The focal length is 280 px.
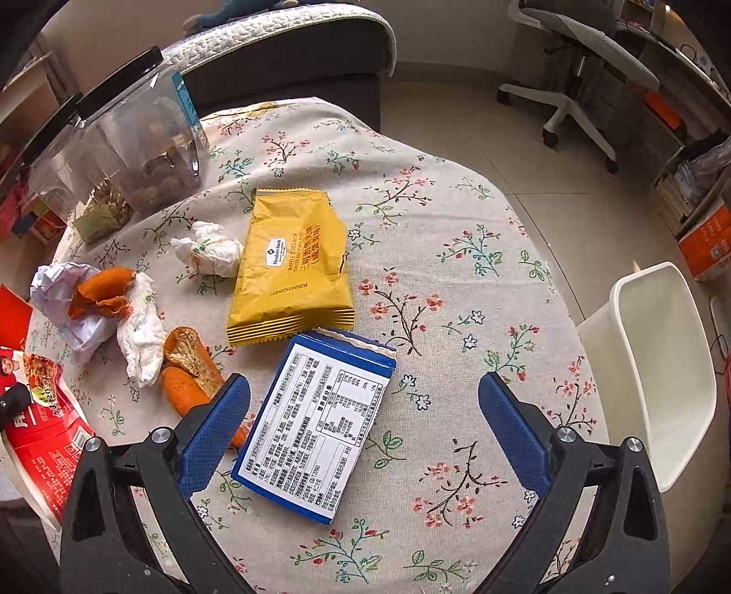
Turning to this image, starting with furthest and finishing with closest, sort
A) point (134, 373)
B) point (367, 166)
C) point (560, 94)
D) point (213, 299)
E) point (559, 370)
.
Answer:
point (560, 94)
point (367, 166)
point (213, 299)
point (559, 370)
point (134, 373)

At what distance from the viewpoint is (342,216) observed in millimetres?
208

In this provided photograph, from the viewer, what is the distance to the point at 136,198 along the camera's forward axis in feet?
0.667

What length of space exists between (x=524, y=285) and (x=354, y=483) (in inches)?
6.73

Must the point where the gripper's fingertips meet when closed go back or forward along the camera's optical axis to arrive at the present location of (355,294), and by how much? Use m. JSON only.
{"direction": "forward", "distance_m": 0.051}

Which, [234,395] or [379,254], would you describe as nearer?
[234,395]

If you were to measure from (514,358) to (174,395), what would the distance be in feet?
0.696

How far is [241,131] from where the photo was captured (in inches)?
10.29

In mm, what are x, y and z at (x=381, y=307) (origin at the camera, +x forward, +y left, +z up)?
(176, -10, -5)

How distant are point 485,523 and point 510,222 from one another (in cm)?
22.1

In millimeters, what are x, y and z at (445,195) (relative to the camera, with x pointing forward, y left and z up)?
(220, -67, 87)

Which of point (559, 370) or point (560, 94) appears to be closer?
point (559, 370)

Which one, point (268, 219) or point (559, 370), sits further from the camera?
point (268, 219)

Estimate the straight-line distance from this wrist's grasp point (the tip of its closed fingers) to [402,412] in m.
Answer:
0.037

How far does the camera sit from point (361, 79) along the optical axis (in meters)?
0.407

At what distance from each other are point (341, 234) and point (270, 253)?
0.048 metres

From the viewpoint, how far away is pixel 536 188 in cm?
61.3

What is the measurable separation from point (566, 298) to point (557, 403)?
44.1 cm

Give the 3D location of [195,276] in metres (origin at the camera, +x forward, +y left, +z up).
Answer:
(0.188, 0.131, 0.017)

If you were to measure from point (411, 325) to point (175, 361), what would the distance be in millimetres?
155

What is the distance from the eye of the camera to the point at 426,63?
2.772 ft

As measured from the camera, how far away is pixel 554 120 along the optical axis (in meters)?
0.680

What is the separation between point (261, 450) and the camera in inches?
4.73

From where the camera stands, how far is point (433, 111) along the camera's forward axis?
776 millimetres

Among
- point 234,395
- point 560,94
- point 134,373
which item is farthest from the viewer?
point 560,94

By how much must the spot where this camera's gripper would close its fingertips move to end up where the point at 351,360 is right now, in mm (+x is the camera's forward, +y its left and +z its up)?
(14, 9, 5)

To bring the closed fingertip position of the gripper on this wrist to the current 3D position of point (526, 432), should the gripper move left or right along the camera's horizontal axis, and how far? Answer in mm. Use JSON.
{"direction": "right", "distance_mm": 48}
